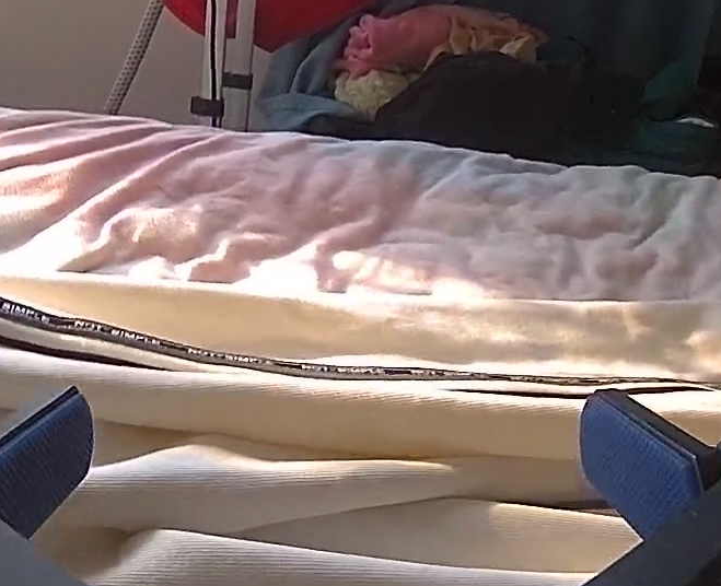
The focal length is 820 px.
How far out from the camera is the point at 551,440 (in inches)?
12.85

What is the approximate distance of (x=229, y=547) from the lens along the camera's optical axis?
25.7 cm

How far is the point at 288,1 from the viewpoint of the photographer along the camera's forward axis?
1338mm

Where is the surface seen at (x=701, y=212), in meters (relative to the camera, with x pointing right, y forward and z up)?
(0.319, 0.716, 0.069)

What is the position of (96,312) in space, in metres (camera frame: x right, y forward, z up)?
(-0.137, 0.412, -0.012)

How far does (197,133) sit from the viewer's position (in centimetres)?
66.6

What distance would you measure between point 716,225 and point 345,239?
13.90 inches

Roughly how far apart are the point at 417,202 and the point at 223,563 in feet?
1.43

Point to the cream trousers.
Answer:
[332,358]

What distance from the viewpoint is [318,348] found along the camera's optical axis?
43.5 centimetres

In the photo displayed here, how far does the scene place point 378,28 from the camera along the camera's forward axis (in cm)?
144.8

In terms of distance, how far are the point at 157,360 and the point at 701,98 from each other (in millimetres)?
1332

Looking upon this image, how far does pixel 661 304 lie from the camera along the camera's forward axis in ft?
1.72

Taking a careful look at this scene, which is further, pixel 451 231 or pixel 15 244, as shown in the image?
pixel 451 231

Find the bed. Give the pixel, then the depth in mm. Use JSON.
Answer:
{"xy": [439, 206], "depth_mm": 650}

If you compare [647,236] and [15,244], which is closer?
[15,244]

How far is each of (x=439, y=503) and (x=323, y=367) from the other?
9.8cm

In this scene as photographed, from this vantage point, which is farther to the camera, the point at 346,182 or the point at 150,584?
the point at 346,182

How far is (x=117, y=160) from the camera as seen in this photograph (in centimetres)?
59.6
